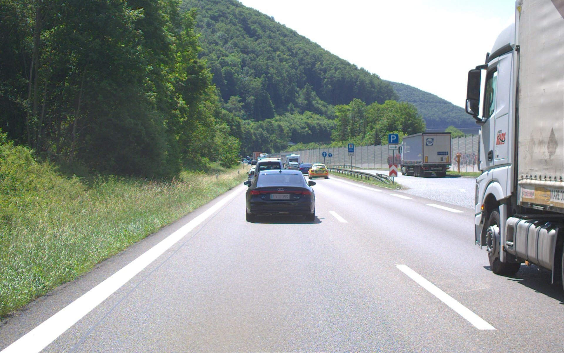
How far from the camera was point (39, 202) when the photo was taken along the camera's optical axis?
1030 inches

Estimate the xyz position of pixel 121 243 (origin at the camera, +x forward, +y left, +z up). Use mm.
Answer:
(17608, 2782, -1228)

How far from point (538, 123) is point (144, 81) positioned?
3733 cm

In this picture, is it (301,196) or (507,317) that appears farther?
(301,196)

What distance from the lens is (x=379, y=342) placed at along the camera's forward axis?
28.7 ft

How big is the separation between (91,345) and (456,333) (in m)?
3.28

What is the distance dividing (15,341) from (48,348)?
47cm

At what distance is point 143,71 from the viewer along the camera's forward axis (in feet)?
154

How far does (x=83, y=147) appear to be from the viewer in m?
46.1

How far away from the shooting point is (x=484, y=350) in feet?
27.5

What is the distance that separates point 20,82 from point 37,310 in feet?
135

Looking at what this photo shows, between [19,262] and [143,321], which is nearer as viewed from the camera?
[143,321]

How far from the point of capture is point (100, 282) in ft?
43.1

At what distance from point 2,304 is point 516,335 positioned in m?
4.93

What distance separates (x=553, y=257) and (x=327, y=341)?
395cm

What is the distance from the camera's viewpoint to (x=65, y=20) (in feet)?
152

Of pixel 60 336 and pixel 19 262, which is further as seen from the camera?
pixel 19 262

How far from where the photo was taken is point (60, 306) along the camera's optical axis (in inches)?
430

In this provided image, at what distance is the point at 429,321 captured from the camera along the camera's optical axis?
9.94 m

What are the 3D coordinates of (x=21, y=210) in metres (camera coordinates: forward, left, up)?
(21.91, 5.62, -0.81)

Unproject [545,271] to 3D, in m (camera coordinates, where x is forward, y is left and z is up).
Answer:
(11.62, -3.07, -1.13)

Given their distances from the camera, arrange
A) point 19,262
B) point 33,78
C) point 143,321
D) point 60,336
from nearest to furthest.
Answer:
point 60,336 → point 143,321 → point 19,262 → point 33,78

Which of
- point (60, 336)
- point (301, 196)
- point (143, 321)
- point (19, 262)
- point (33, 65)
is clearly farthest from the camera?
point (33, 65)
